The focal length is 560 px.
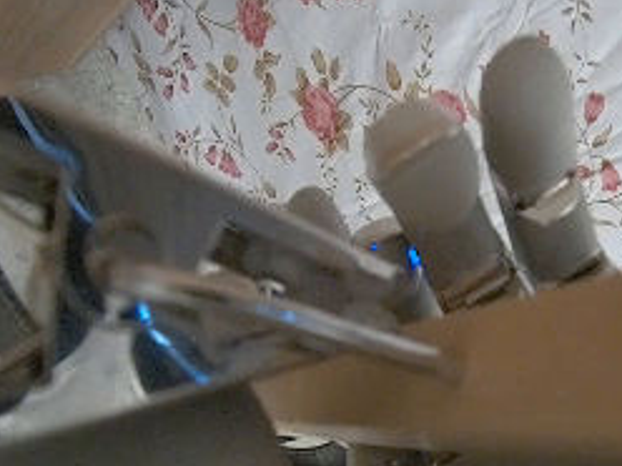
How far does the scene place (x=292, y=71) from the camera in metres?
0.67

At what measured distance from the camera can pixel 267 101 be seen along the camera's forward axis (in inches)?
27.83

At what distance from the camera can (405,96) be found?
574 millimetres

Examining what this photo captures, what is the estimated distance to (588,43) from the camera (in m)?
0.44

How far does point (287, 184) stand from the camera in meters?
0.73

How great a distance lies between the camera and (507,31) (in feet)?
1.59

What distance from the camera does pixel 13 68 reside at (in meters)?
0.79

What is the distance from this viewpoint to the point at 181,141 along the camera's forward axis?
83.2cm

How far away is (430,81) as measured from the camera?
551mm
